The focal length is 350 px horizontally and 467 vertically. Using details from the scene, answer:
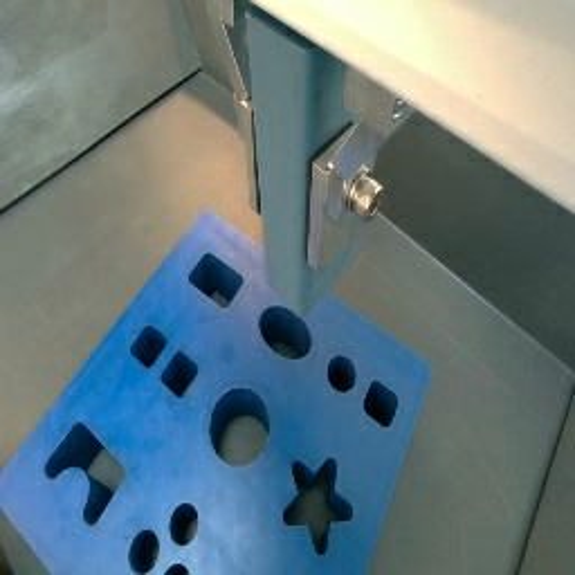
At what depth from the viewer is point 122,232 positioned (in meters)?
0.39

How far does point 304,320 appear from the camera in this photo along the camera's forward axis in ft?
0.95

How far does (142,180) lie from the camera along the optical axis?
42.2cm

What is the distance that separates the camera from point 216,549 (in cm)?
22.0

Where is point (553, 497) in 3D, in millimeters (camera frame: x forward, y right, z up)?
(271, 213, -123)

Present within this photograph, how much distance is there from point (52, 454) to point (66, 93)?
330 millimetres

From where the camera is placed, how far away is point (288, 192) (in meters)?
0.13

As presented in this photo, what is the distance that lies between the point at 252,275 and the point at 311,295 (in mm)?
144

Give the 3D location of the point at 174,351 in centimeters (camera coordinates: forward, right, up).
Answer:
(27.6, -8.4, -3.8)

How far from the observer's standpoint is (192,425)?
25.2 cm

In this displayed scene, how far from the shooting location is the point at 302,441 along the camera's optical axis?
0.25 meters

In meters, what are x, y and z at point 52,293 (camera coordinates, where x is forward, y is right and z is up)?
(0.355, -0.233, -0.004)

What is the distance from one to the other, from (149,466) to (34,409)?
142 mm

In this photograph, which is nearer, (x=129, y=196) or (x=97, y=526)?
(x=97, y=526)

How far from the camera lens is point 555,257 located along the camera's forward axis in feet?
0.96

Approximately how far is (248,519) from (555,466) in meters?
0.25

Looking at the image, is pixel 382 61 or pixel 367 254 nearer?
pixel 382 61

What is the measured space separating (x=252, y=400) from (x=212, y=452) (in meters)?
0.04

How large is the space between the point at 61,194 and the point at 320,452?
372 millimetres

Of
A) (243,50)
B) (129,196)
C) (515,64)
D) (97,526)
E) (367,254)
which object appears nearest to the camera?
(515,64)

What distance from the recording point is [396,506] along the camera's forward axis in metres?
0.28

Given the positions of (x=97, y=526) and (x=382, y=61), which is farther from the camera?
(x=97, y=526)

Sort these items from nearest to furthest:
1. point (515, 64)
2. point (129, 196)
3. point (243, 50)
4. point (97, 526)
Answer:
point (515, 64), point (243, 50), point (97, 526), point (129, 196)
